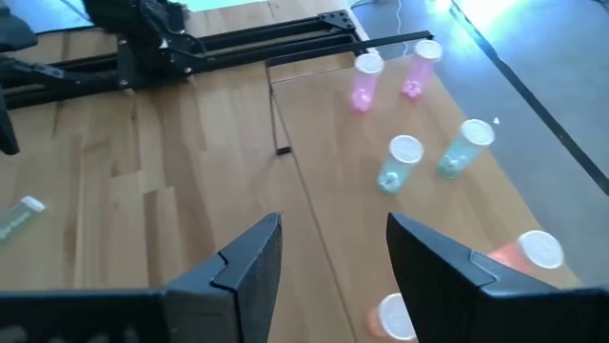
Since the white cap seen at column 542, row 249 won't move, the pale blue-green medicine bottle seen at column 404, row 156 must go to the right in the image to meet it.
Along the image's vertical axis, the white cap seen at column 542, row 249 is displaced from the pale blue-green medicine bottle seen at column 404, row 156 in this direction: down.
